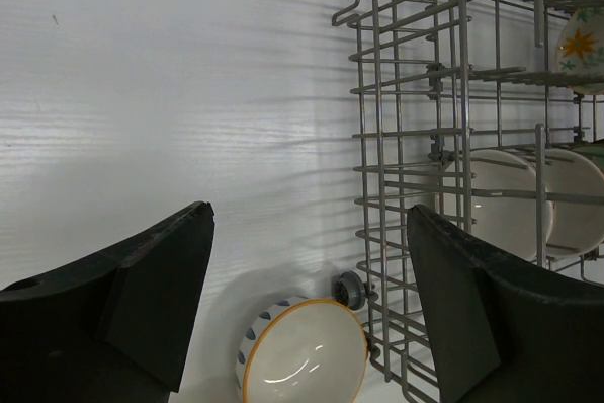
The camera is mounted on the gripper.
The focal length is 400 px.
Prompt: What's the approach-axis offset to the bowl seen at (305,351) from the fingertips?
Response: 0.8cm

Prompt: Find the left/right offset of the bowl seen at (305,351) relative to the tips of the gripper.
Response: 1.3cm left

Prompt: Test item: indicate whether the rack seen at (397,23) is located left or right of the gripper.
Response: Right

Prompt: How far ahead along the tool axis is the rack seen at (397,23) from the TCP?
Response: 27.1cm

